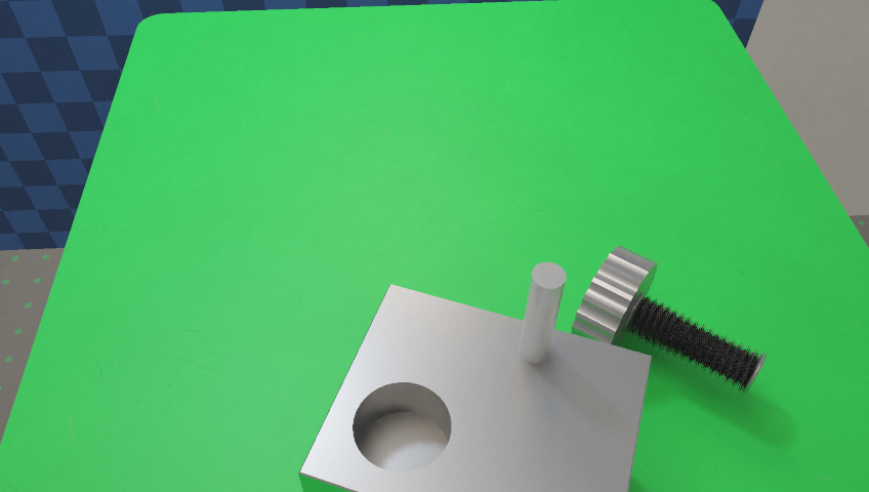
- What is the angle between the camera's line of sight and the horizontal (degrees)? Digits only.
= 49
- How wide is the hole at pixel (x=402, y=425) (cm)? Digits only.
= 3
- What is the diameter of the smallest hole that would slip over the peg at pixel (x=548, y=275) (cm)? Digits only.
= 1
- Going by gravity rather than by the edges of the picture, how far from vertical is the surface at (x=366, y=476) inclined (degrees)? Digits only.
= 90
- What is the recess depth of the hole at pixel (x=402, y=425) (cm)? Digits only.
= 2
